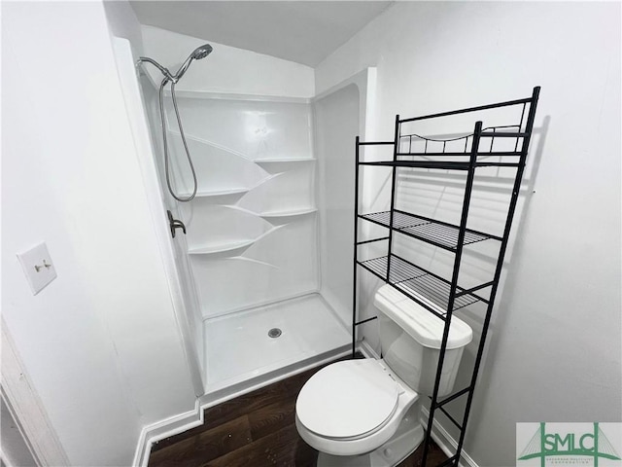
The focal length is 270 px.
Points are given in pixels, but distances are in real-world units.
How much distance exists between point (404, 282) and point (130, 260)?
3.83 ft

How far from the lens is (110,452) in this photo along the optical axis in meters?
1.04

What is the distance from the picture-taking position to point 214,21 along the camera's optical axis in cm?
147

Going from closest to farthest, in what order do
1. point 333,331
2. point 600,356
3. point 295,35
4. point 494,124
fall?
point 600,356 → point 494,124 → point 295,35 → point 333,331

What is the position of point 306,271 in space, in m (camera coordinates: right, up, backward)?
(-0.04, -0.36, -2.53)

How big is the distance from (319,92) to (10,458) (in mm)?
2161

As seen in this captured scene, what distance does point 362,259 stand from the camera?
1.68 meters

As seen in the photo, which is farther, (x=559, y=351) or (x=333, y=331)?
(x=333, y=331)

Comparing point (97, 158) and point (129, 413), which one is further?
point (129, 413)

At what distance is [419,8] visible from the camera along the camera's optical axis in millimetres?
1059

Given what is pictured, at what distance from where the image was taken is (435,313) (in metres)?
0.92

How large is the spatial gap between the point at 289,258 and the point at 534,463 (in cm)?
187

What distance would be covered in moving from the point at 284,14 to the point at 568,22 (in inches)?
46.1

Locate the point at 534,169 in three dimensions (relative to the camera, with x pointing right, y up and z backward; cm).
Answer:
(67, 19, -81)

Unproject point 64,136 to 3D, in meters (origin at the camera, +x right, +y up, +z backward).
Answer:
(-0.83, 0.33, -0.92)

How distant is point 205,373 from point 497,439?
5.04ft

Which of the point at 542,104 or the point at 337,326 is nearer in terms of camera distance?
the point at 542,104

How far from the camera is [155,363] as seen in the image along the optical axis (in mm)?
1285

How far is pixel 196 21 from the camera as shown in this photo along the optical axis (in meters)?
1.48

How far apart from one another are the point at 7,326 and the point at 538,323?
1445mm

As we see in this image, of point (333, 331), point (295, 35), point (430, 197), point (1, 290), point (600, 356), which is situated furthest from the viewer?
point (333, 331)

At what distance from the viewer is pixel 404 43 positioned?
45.6 inches

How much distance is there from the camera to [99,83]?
916 mm
